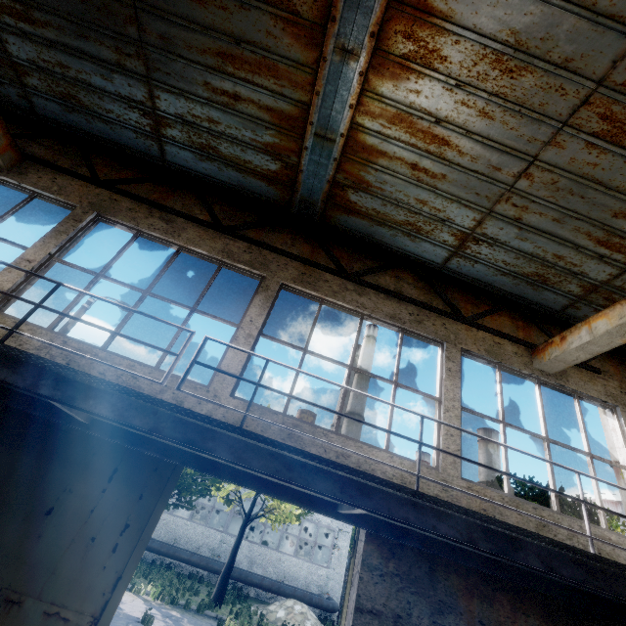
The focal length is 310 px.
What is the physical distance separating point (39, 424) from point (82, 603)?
2.40 metres

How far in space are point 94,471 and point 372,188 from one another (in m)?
6.93

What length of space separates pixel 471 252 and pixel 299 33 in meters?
5.39

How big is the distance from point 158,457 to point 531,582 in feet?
17.8

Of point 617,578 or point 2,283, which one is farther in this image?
point 2,283

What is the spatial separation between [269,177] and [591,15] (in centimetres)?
557

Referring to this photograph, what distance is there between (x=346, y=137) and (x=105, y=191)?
5298 millimetres

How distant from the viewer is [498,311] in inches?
295

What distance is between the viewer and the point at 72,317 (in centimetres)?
275

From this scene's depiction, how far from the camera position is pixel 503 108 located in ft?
16.3

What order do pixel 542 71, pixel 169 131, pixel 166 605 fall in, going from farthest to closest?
pixel 166 605 > pixel 169 131 > pixel 542 71

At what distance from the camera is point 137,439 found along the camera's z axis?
418cm

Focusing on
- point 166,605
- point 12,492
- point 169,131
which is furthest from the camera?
point 166,605

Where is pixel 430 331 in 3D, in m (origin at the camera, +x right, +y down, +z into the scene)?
(2.56, 0.39, 6.79)

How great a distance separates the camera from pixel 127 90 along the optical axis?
6367 mm

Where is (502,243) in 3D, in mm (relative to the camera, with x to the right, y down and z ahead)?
(4089, -1511, 6762)

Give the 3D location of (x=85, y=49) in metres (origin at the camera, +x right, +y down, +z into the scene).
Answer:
(-4.32, -5.01, 5.95)

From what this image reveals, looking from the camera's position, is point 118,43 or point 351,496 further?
point 118,43

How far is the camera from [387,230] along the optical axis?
24.2 feet

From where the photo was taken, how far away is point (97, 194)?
22.1 ft

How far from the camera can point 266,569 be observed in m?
21.8

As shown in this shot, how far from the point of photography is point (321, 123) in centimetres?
595

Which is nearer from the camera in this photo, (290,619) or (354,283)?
(354,283)
